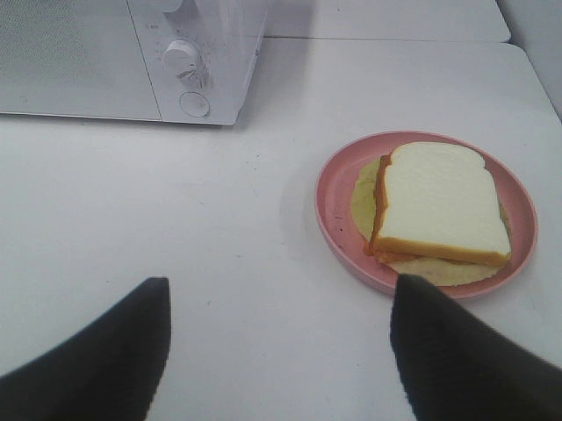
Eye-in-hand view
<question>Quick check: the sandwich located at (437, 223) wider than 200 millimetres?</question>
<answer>No.</answer>
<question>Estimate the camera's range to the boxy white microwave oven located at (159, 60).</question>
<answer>I'd say 478 millimetres.</answer>
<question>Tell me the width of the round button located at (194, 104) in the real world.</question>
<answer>34 millimetres, roughly.</answer>
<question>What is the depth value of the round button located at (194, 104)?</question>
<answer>Approximately 518 millimetres.</answer>
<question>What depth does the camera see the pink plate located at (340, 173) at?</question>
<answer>Maybe 474 millimetres.</answer>
